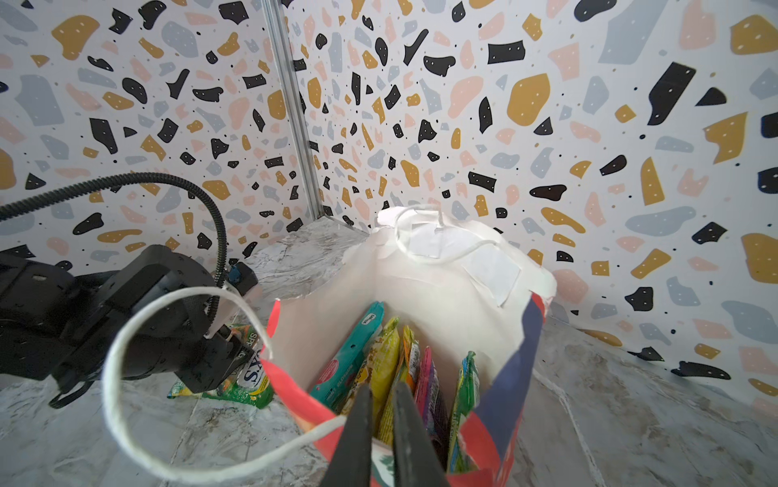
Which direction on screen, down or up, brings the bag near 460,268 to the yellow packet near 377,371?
Down
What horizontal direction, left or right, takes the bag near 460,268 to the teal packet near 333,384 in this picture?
Left
